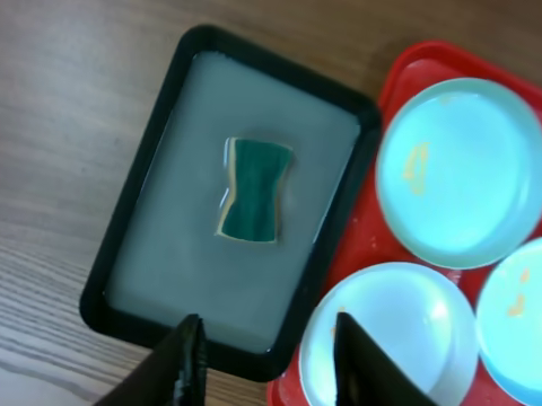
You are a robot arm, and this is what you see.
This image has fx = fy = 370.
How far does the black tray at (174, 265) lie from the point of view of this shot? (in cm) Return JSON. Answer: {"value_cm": 33.8}
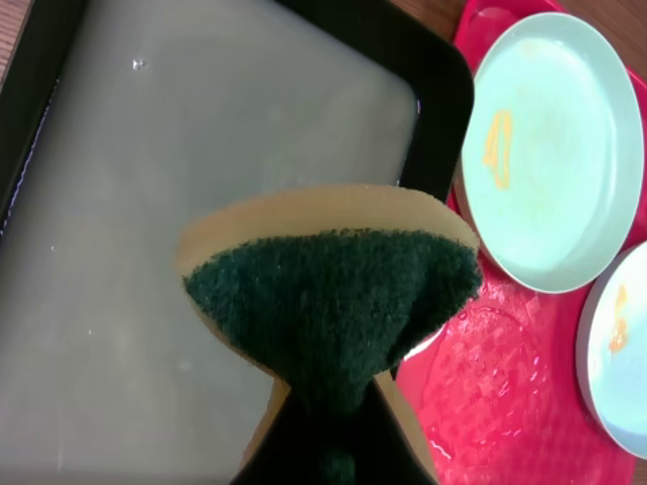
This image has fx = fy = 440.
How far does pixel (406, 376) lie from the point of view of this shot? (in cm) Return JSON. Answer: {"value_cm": 26.6}
